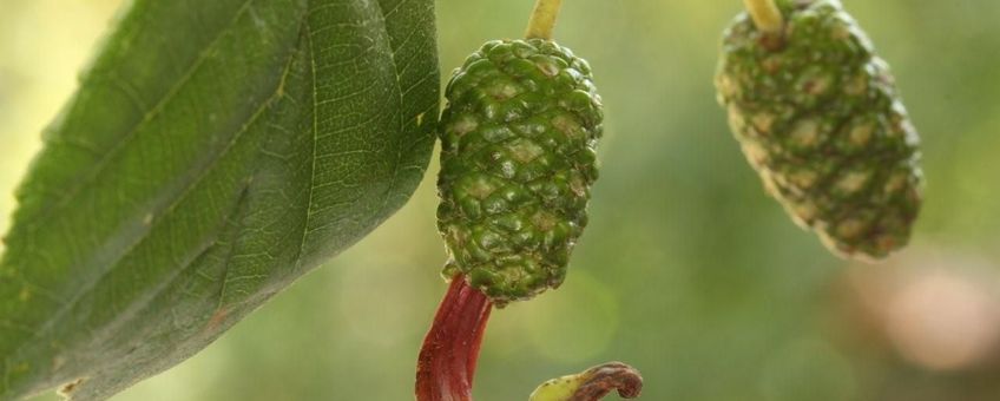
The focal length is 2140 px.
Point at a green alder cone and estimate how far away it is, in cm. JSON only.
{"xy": [515, 166], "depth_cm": 11.9}
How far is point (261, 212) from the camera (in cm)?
11.2
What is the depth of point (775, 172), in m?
0.14
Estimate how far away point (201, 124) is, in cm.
10.2
